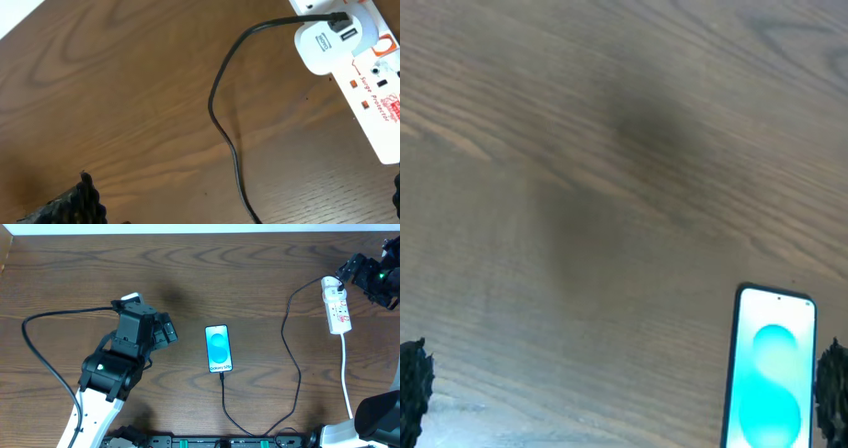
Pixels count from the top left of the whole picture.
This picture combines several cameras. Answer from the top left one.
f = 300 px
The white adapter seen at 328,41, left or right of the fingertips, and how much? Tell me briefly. About 3.1in right.
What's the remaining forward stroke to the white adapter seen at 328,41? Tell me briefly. Something like 7.4in.
